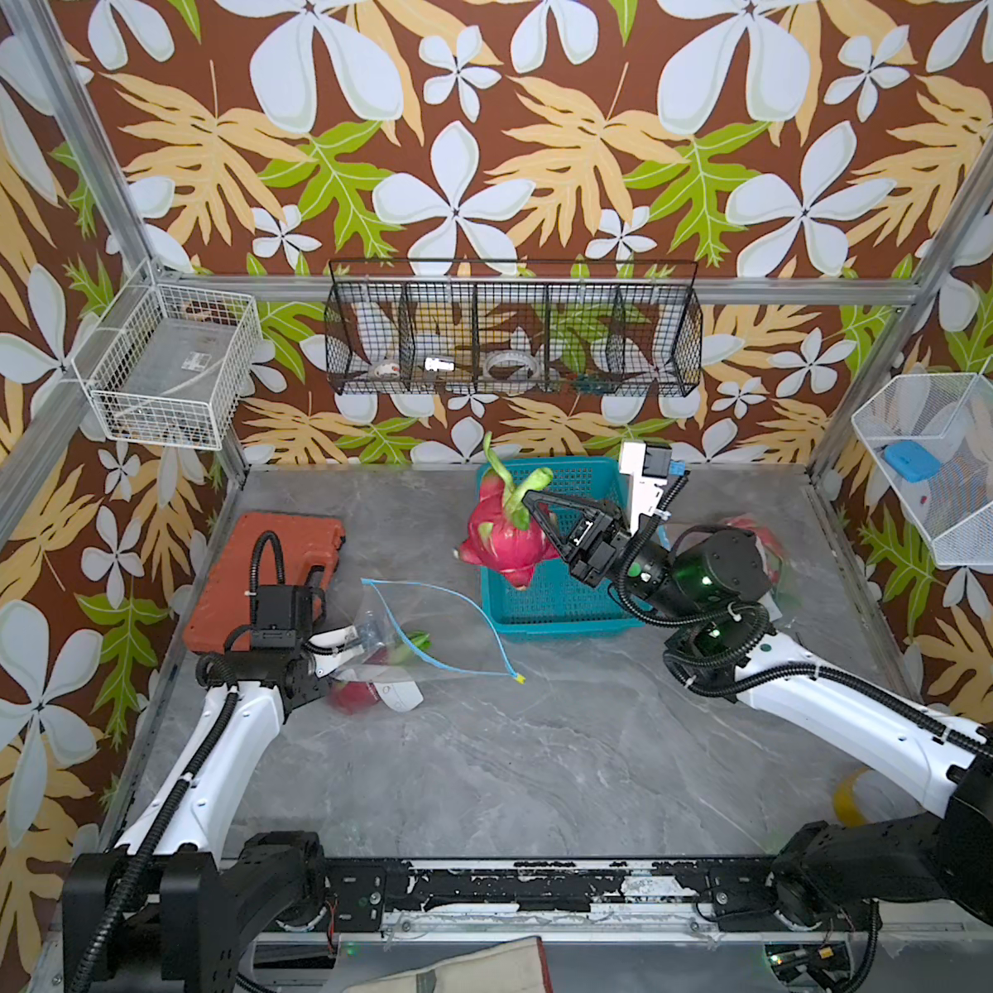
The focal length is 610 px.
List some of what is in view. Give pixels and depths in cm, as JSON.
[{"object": "dragon fruit lower left bag", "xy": [357, 696], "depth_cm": 82.5}, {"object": "yellow tape roll", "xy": [850, 809], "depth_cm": 78.5}, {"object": "blue sponge in basket", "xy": [908, 457], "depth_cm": 87.5}, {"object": "black base rail", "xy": [371, 893], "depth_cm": 75.6}, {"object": "red plastic tool case", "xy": [305, 545], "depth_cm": 103.5}]
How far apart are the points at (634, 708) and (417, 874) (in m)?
0.381
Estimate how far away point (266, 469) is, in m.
1.251
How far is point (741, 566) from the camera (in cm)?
53.0
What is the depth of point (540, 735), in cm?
89.3
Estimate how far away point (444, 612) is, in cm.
102.3
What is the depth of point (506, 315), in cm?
96.2
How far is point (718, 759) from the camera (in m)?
0.869
